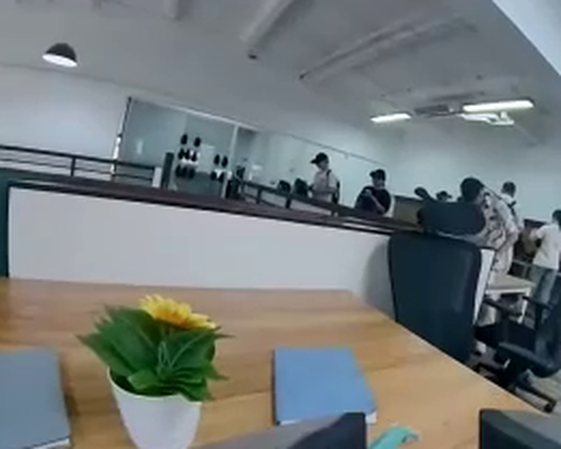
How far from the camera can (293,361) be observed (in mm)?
577

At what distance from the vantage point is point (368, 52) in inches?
178.07

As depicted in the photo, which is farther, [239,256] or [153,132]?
[153,132]

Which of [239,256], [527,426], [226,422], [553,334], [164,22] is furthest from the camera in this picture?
[164,22]

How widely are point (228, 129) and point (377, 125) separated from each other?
257.2 cm

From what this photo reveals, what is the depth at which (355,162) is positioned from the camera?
219.83 inches

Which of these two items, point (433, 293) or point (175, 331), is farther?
point (433, 293)

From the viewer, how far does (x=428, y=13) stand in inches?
122.66

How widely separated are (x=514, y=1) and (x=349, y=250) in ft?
5.02

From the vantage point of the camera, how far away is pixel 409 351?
2.158 feet

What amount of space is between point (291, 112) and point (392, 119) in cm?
178.7

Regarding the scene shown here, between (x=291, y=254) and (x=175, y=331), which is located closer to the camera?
(x=175, y=331)

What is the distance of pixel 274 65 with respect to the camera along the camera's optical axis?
18.396 ft

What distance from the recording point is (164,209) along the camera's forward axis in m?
0.86

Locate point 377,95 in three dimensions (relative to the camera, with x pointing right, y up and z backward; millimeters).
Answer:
(1638, 2443, -5737)

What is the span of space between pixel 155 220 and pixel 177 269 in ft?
0.45

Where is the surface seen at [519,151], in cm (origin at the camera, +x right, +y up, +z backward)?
(355.9, 126.8, -405.2)

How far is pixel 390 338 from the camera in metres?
0.72

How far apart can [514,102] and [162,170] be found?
546.7 cm

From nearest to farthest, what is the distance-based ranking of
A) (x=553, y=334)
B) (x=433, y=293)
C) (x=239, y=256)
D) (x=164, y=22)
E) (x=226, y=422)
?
(x=226, y=422), (x=239, y=256), (x=433, y=293), (x=553, y=334), (x=164, y=22)

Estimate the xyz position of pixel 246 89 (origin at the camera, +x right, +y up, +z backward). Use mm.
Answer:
(-661, 2230, -5586)

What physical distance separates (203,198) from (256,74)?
5.23m

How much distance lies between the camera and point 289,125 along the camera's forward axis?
5.84 meters
